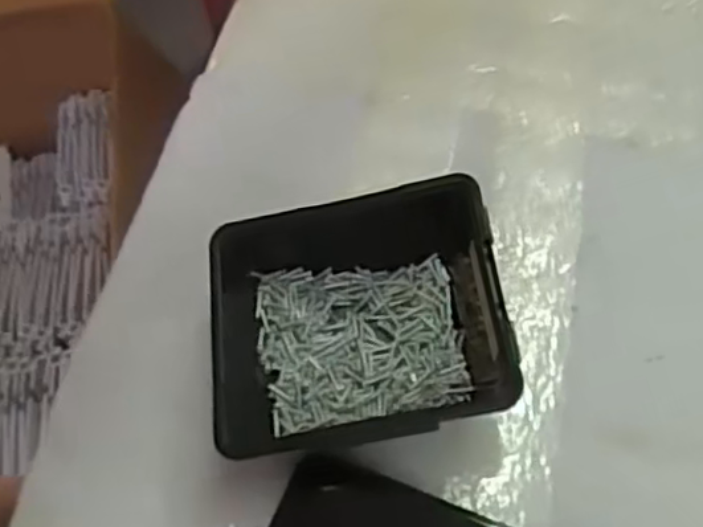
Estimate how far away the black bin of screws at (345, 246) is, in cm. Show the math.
Edge pixels: (211, 356), (502, 292)
Actual span ~ 15.0 cm
Span in pixels = sqrt((502 - 211)**2 + (356 - 292)**2) = 298 px
Focal length ~ 830 px
Distance from the camera = focal length * actual span / span in pixels = 830 * 15.0 / 298 = 41.8 cm
